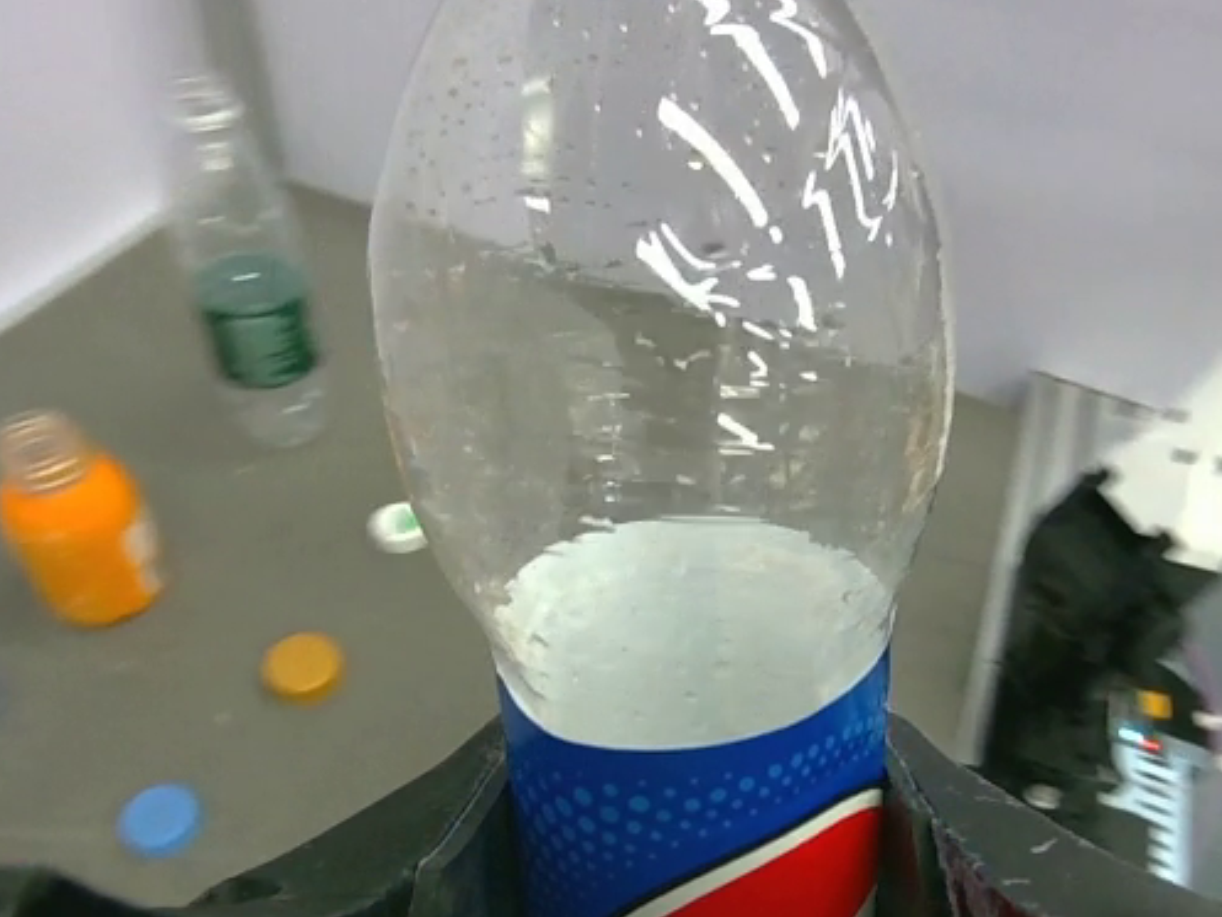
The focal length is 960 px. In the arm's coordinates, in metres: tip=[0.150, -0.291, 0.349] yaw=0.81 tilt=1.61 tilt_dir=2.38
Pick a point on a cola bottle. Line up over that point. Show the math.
Cola bottle: pixel (682, 485)
Going straight down, the gripper lands at: (699, 707)
Offset right in the picture ≈ -0.008 m
Offset up in the picture ≈ -0.019 m (as if seen from straight overhead; perspective puts the point's pixel above the landing spot)
Picture right, in the arm's axes = (cos(yaw), sin(yaw)) = (cos(0.81), sin(0.81)) = (0.689, 0.724)
Picture up, in the arm's axes = (-sin(yaw), cos(yaw)) = (-0.724, 0.689)
Move = offset right · picture right + offset up · picture up = -0.008 · (0.689, 0.724) + (-0.019) · (-0.724, 0.689) = (0.008, -0.019) m
Goal = tip + move = (0.150, -0.291) + (0.008, -0.019) = (0.158, -0.310) m
Distance to move = √(0.008² + (-0.019)²) = 0.021 m
Lined up to begin with (within 0.02 m)? 0.021 ≥ 0.02, so no
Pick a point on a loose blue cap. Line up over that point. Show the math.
Loose blue cap: pixel (156, 817)
Going straight down, the gripper lands at: (699, 707)
Offset right in the picture ≈ -0.229 m
Offset up in the picture ≈ 0.135 m (as if seen from straight overhead; perspective puts the point's pixel below the landing spot)
Picture right, in the arm's axes = (cos(yaw), sin(yaw)) = (cos(0.81), sin(0.81)) = (0.689, 0.724)
Picture up, in the arm's axes = (-sin(yaw), cos(yaw)) = (-0.724, 0.689)
Move = offset right · picture right + offset up · picture up = -0.229 · (0.689, 0.724) + 0.135 · (-0.724, 0.689) = (-0.256, -0.073) m
Goal = tip + move = (0.150, -0.291) + (-0.256, -0.073) = (-0.106, -0.364) m
Distance to move = √((-0.256)² + (-0.073)²) = 0.266 m
Lined up to begin with (within 0.02 m)? 0.266 ≥ 0.02, so no
